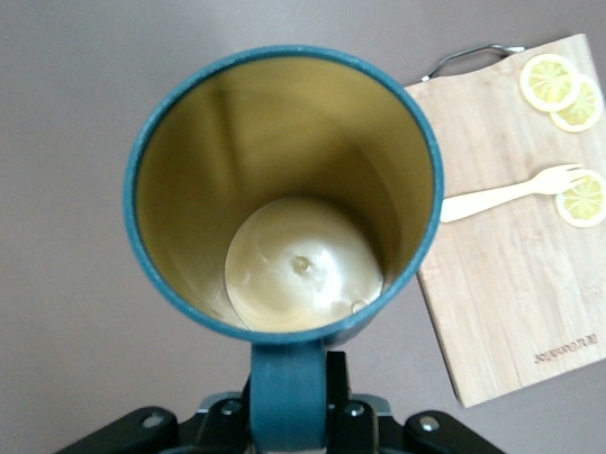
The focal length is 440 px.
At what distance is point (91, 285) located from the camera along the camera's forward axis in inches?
17.46

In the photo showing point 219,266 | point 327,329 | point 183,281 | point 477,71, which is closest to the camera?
point 327,329

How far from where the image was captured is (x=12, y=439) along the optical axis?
44.3 centimetres

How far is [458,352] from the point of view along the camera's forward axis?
43.3 centimetres

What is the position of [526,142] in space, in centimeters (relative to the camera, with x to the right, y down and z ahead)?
(22.8, -8.7, 43.0)

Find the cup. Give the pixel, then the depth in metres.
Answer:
[281, 190], 0.191 metres

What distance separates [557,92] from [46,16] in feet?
1.695

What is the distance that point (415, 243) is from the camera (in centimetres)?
12.4

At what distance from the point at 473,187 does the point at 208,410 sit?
1.243 ft

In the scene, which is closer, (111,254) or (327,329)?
(327,329)

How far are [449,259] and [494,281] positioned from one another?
5.3cm

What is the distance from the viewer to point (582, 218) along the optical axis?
16.82 inches

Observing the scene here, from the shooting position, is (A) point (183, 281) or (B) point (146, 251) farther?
(A) point (183, 281)

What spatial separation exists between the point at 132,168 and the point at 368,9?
0.412 metres

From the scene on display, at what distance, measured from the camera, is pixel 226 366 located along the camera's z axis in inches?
17.46

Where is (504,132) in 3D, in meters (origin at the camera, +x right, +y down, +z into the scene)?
(0.204, -0.097, 0.430)

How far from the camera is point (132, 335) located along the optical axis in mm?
444

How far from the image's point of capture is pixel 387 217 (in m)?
0.164
